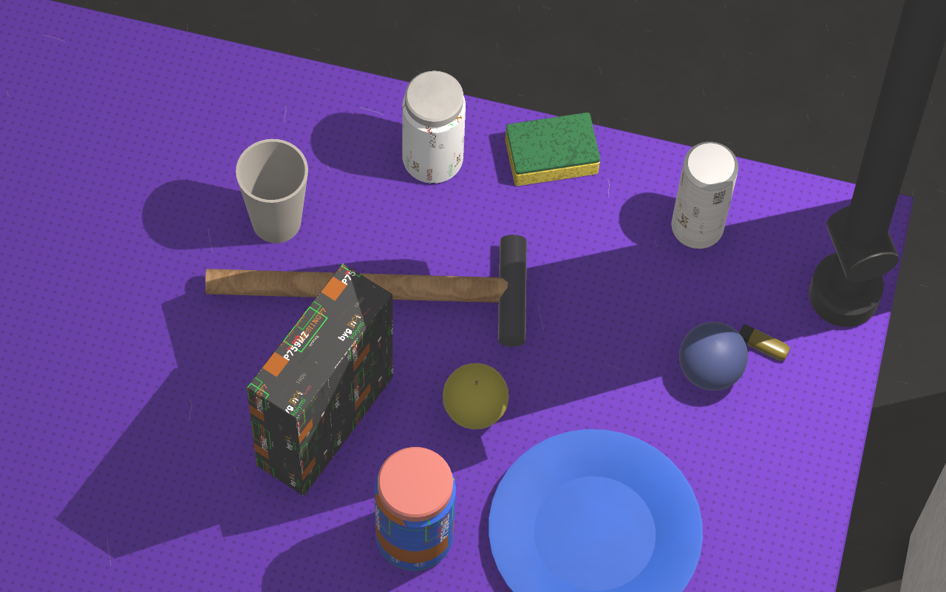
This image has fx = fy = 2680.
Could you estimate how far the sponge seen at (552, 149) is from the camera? 2.7 m
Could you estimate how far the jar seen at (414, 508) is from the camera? 2.4 m
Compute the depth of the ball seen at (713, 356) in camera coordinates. 2.6 m
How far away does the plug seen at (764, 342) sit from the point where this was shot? 2.6 m
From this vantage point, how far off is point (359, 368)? 2.5 m
